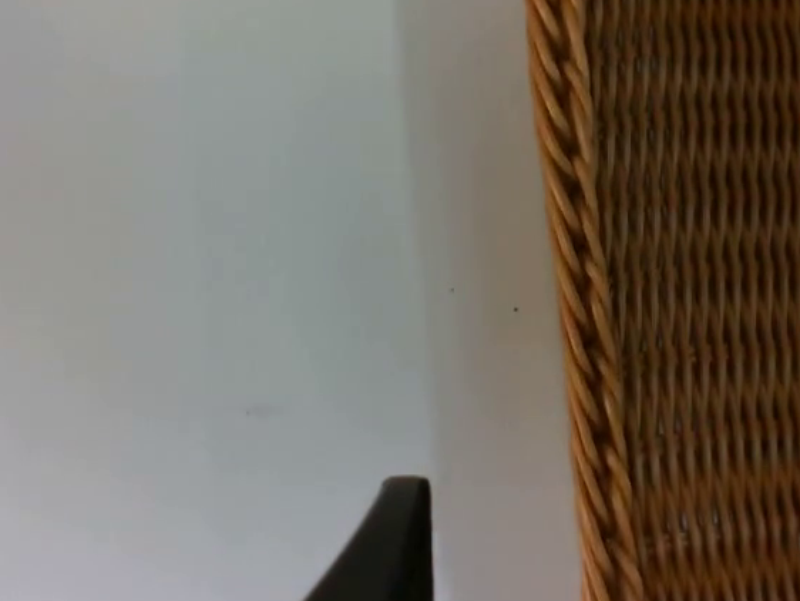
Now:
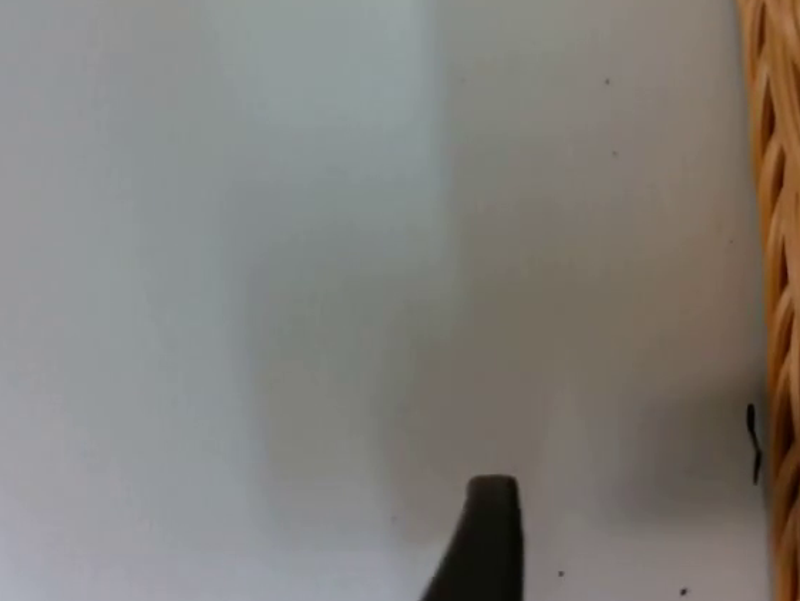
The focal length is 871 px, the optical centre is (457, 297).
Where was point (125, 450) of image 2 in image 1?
[260, 197]
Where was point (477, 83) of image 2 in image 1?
[427, 49]
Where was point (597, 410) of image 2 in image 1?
[483, 206]
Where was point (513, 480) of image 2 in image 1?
on the gripper
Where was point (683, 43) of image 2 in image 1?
[523, 39]
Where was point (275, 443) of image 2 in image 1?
[327, 202]
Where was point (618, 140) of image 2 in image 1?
[493, 79]
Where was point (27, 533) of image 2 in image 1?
[213, 230]
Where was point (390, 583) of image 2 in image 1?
[378, 278]
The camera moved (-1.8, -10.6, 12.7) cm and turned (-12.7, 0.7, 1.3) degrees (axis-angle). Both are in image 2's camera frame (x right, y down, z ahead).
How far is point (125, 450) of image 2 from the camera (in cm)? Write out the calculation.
Same point in image 1: (260, 197)
Lens distortion: small
Without the rotation = (260, 197) rotated by (12.7, -0.7, -1.3) degrees = (234, -3)
Parallax in y = -3 - 450 = -453 px
Pixels from centre = -3 - 297 = -300 px
Depth = (focal length × move down - pixels from centre × move ahead) / parallax = (871 × (-10.6) - (-300) × 12.7) / (-453) = (-9232.6 - (-3810)) / (-453) = -5422.6 / (-453) = 12.0 cm
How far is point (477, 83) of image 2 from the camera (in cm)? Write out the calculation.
Same point in image 1: (427, 49)
Lens distortion: small
Without the rotation = (427, 49) rotated by (12.7, -0.7, -1.3) degrees = (404, -177)
Parallax in y = -177 - 83 = -260 px
Pixels from centre = -177 - 297 = -474 px
Depth = (focal length × move down - pixels from centre × move ahead) / parallax = (871 × (-10.6) - (-474) × 12.7) / (-260) = (-9232.6 - (-6019.8)) / (-260) = -3212.8 / (-260) = 12.4 cm
